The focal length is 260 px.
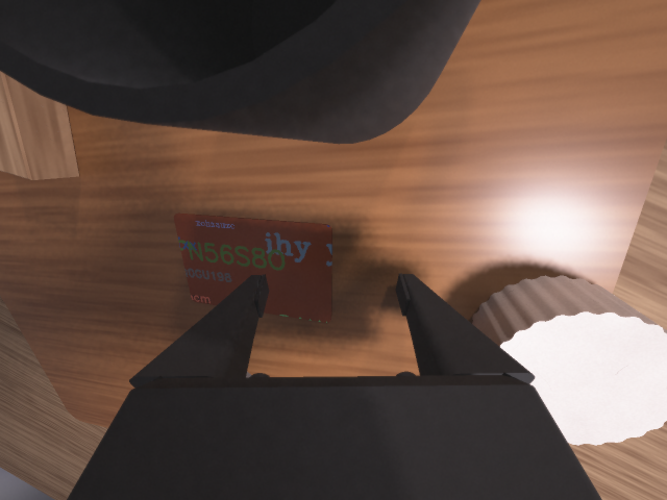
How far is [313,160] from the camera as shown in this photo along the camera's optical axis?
0.361ft

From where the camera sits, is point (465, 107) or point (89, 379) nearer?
point (465, 107)

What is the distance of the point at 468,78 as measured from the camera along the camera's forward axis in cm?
8.8

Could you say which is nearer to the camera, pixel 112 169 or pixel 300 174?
pixel 300 174

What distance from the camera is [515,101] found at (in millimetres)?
88

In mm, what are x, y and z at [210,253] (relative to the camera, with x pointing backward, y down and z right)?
(-139, 2, -66)

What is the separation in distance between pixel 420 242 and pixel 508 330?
0.148 feet

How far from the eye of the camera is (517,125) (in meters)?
0.09

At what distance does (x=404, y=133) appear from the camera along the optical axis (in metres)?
0.10

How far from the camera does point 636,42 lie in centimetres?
7.6

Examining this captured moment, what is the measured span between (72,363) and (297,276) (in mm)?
227

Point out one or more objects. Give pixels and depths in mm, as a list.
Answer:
- card (260, 251): 131 mm
- cap (583, 355): 86 mm
- block (34, 134): 120 mm

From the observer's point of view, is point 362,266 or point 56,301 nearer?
point 362,266

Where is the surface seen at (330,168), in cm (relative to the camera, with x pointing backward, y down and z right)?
(-10.9, -3.5, -0.1)

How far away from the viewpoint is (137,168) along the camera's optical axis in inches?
5.19

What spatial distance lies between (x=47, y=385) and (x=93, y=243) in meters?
0.20

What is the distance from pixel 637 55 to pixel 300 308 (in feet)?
0.50

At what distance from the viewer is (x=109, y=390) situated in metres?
0.21
